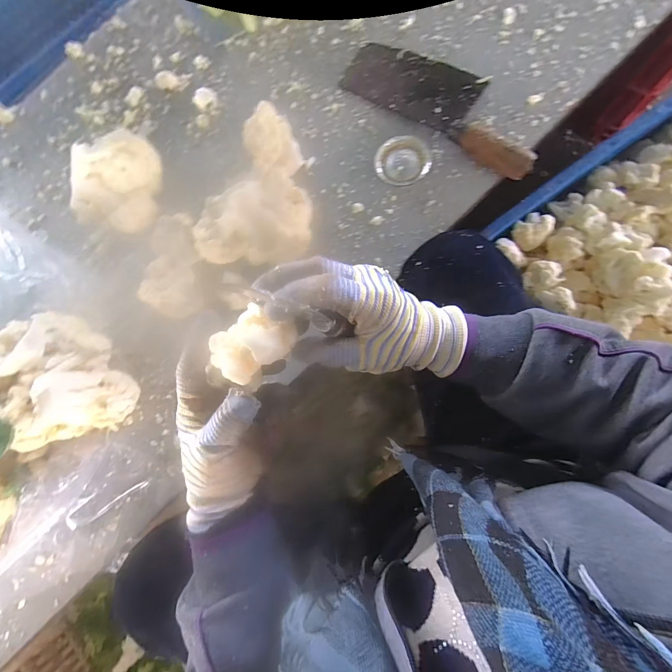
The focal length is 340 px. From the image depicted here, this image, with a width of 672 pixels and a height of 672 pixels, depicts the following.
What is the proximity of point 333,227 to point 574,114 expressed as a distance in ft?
2.04

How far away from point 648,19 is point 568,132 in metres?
0.32

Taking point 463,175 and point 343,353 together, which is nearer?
point 343,353

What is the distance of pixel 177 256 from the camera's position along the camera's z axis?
1.286 ft

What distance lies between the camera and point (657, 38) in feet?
1.72

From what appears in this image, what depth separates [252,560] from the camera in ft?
0.86

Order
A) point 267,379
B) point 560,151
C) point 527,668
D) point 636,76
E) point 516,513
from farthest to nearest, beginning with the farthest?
point 560,151 → point 636,76 → point 267,379 → point 516,513 → point 527,668

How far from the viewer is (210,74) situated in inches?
18.34

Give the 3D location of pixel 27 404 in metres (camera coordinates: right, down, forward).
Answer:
(-0.312, 0.070, 0.337)

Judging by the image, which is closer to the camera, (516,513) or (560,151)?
(516,513)

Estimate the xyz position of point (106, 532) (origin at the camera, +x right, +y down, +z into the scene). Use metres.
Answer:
(-0.274, 0.234, 0.396)

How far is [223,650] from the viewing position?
22.8 cm

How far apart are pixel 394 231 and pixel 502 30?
0.958ft

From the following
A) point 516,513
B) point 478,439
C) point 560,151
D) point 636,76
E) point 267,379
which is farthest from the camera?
point 560,151

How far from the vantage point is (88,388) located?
355mm

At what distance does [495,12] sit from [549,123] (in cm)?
17.0

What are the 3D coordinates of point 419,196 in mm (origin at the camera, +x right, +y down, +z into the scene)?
(101, -169, 407)

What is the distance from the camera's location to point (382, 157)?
1.354ft

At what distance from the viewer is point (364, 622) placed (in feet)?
0.62

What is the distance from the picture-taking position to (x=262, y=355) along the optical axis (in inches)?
8.52

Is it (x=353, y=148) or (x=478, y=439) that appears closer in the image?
(x=478, y=439)

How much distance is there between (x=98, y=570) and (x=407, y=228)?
53.7cm

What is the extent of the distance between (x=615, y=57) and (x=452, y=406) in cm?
45.0
